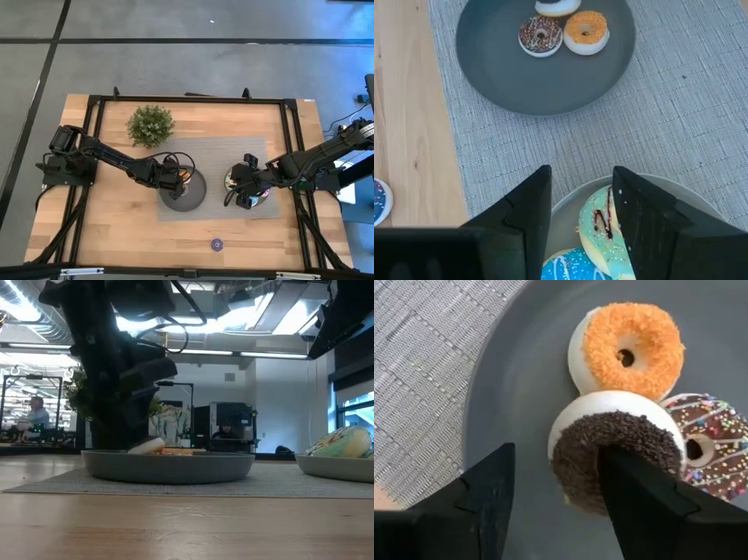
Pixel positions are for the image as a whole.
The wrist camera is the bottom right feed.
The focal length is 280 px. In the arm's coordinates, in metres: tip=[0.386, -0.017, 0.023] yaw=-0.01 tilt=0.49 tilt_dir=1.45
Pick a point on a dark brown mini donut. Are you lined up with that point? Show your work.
Dark brown mini donut: at (577, 456)
Going straight down, the gripper lands at: (548, 454)
Gap right in the picture ≈ 0.009 m
Gap up in the picture ≈ 0.000 m
Picture right, in the arm's axes = (cos(yaw), sin(yaw)) = (cos(-0.01), sin(-0.01)) = (1.000, -0.010)
Picture up, in the arm's axes = (-sin(yaw), cos(yaw)) = (0.010, 1.000)
Move = gap right × picture right + gap up × picture up = 0.009 × (1.000, -0.010) + 0.000 × (0.010, 1.000) = (0.009, 0.000) m
Target = tip + move = (0.386, -0.017) + (0.009, 0.000) = (0.395, -0.017) m
Length of the move = √(0.009² + 0.000²) = 0.009 m
Lined up (within 0.02 m)? 0.009 < 0.02, so yes
